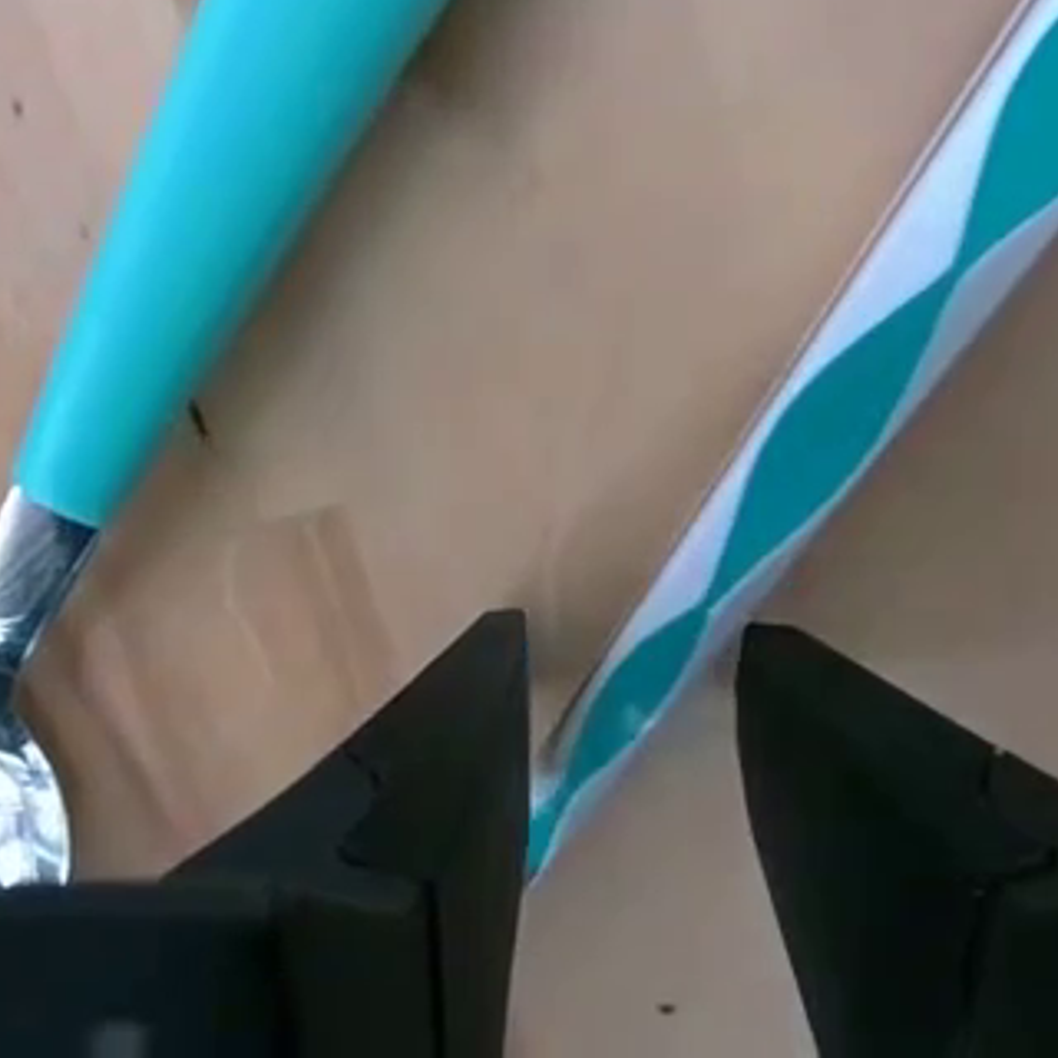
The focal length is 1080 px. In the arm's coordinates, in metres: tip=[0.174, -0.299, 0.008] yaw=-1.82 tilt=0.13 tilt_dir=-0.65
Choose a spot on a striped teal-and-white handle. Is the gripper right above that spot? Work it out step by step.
Striped teal-and-white handle: at (924, 355)
Where the gripper would land: (636, 655)
Offset right in the image: about 0.024 m
Offset up in the image: about 0.032 m
Image right, in the arm's axes = (cos(yaw), sin(yaw)) = (cos(-1.82), sin(-1.82)) = (-0.247, -0.969)
Image up, in the arm's axes = (-sin(yaw), cos(yaw)) = (0.969, -0.247)
Move = offset right * image right + offset up * image up = 0.024 * (-0.247, -0.969) + 0.032 * (0.969, -0.247) = (0.025, -0.031) m
Target = tip + move = (0.174, -0.299) + (0.025, -0.031) = (0.199, -0.330) m
Length of the move = sqrt(0.025^2 + (-0.031)^2) = 0.040 m
Lined up (within 0.02 m)? 0.040 >= 0.02, so no
